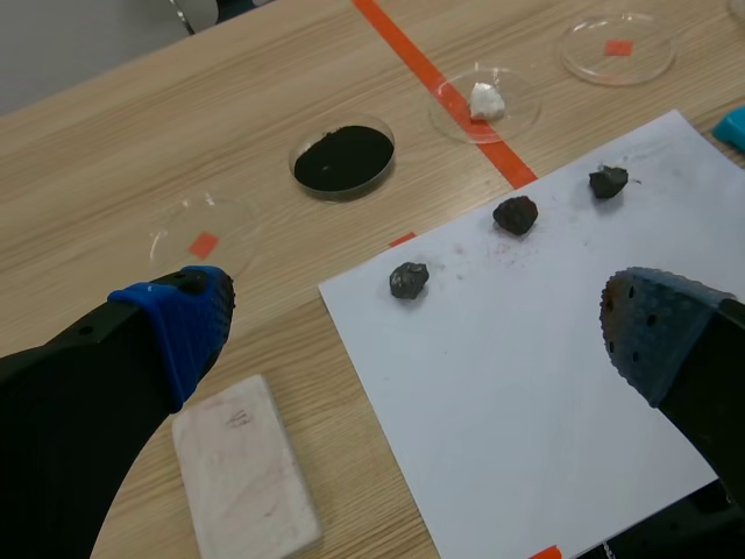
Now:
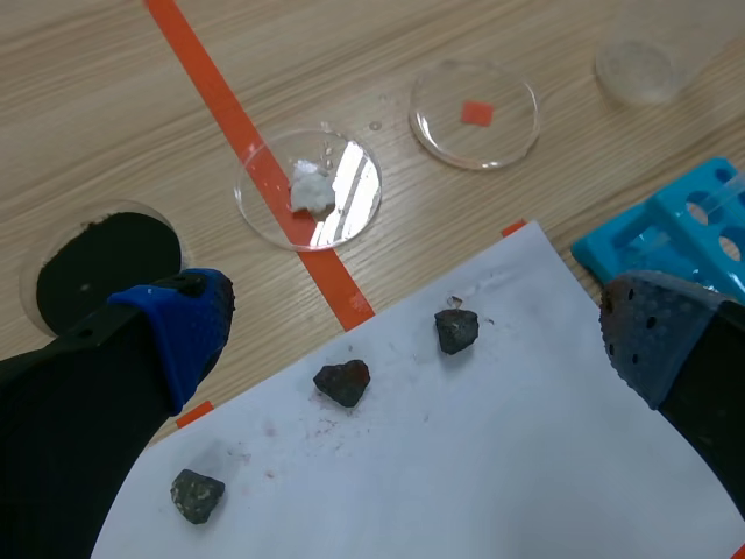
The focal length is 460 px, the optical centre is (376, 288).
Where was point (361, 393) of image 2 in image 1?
[530, 225]
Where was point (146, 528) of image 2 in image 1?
[370, 305]
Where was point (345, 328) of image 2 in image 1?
[514, 188]
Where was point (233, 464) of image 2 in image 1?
[432, 269]
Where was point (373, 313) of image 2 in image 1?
[536, 178]
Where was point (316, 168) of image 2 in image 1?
[489, 86]
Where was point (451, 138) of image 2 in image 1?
[596, 65]
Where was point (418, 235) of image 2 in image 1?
[572, 129]
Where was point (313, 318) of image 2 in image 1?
[490, 182]
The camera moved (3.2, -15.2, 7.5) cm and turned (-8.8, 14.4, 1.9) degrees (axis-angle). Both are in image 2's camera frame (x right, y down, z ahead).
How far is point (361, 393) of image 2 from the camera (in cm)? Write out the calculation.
Same point in image 1: (530, 225)
Lens distortion: small
With the camera's turn undone = (530, 225) rotated by (8.8, -14.4, -1.9) degrees = (409, 152)
Disparity in y = 152 - 393 = -241 px
Pixels from centre = 152 - 288 = -136 px
Depth = (focal length * move down - pixels from centre * move ahead) / disparity = (460 * (-15.2) - (-136) * 7.5) / (-241) = (-6992 - (-1020)) / (-241) = -5972 / (-241) = 24.8 cm
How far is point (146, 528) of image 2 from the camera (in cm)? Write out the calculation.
Same point in image 1: (370, 305)
Lens distortion: small
With the camera's turn undone = (370, 305) rotated by (8.8, -14.4, -1.9) degrees = (250, 235)
Disparity in y = 235 - 528 = -293 px
Pixels from centre = 235 - 288 = -53 px
Depth = (focal length * move down - pixels from centre * move ahead) / disparity = (460 * (-15.2) - (-53) * 7.5) / (-293) = (-6992 - (-397.5)) / (-293) = -6594.5 / (-293) = 22.5 cm
